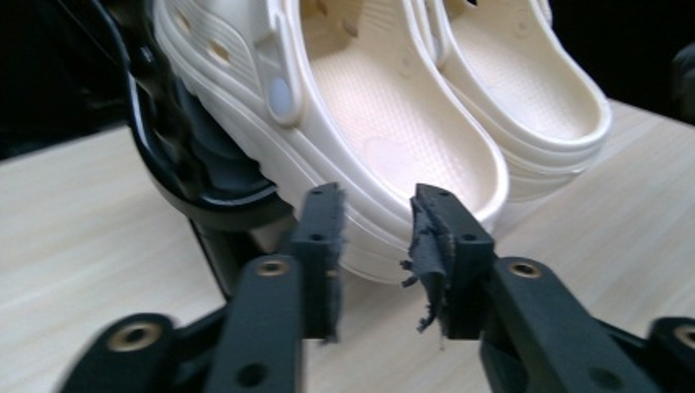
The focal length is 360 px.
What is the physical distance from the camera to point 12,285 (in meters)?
0.284

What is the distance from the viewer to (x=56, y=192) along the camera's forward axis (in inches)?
14.59

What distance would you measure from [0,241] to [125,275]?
139 millimetres

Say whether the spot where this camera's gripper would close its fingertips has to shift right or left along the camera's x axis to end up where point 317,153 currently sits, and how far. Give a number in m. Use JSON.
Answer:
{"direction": "left", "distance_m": 0.023}

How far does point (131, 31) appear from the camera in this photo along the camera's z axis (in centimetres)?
13.6

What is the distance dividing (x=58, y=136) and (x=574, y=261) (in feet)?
6.536

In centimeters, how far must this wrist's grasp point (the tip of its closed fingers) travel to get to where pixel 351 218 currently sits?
3.5

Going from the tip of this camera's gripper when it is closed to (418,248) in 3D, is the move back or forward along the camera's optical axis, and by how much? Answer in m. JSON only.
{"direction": "back", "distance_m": 0.021}

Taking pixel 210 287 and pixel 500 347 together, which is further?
pixel 210 287

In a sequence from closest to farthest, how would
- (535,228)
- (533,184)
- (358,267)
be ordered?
(358,267) → (533,184) → (535,228)

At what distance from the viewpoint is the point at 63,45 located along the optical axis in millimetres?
1440

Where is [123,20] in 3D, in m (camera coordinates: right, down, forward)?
(-0.085, -0.067, 0.133)

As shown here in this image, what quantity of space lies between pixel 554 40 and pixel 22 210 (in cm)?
48.2

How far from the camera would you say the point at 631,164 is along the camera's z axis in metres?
0.374

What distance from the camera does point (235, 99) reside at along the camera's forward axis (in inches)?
7.16

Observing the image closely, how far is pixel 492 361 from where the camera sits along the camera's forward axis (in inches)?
2.81

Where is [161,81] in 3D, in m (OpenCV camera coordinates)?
(-0.079, -0.049, 0.151)

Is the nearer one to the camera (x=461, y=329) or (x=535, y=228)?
(x=461, y=329)

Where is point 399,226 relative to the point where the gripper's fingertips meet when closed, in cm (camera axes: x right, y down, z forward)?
(1.0, 0.4, 2.3)

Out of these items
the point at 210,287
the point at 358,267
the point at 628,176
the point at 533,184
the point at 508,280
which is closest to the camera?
the point at 508,280

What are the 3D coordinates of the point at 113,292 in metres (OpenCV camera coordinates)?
(-0.183, 0.075, 0.276)

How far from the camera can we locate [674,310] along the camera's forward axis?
0.248m

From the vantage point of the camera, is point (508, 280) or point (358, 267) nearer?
point (508, 280)

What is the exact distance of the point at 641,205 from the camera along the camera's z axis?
32.8 centimetres

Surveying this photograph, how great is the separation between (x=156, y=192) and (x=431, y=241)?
0.351 meters

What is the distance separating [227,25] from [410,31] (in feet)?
0.304
